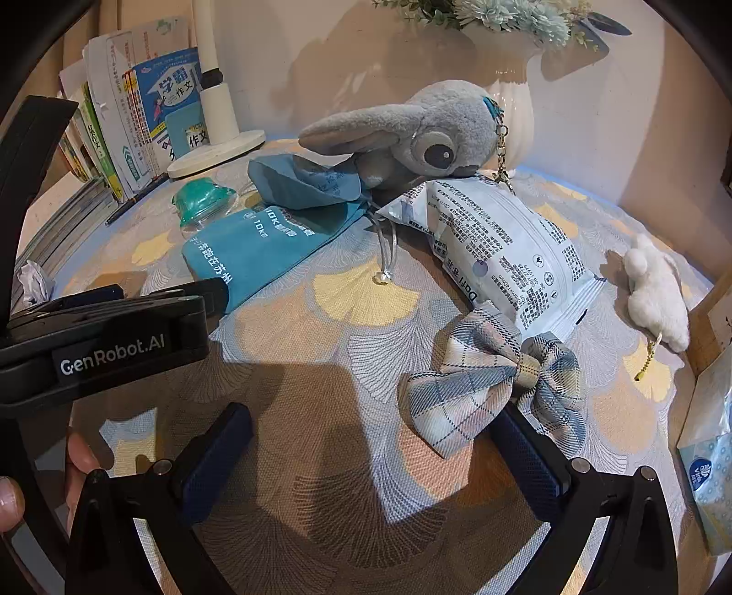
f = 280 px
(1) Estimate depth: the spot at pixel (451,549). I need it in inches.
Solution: Somewhere near 3.0in.
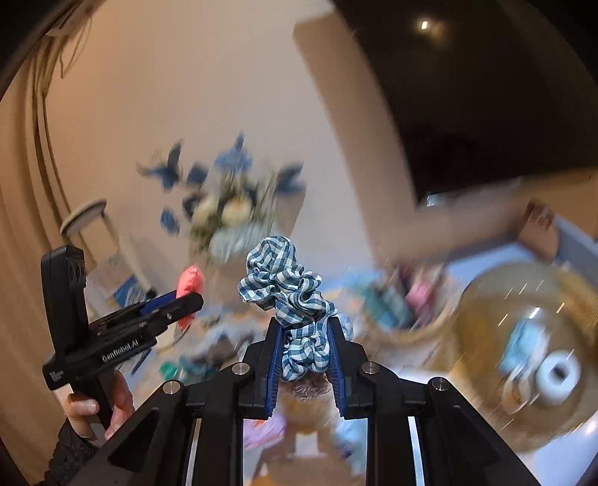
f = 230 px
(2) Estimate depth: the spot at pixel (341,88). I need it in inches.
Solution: Somewhere near 12.9in.
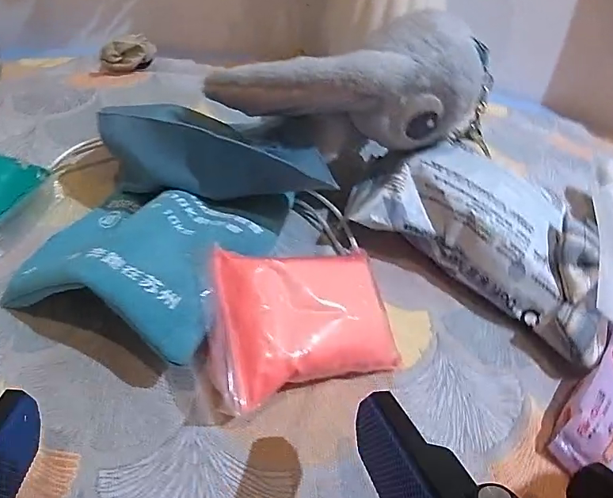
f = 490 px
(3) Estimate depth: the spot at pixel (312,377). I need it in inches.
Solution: Somewhere near 6.0in.
